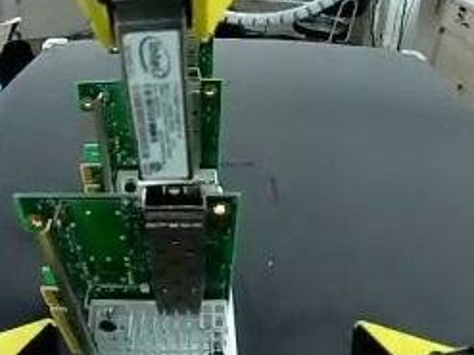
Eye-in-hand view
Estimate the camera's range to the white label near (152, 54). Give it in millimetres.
89 millimetres
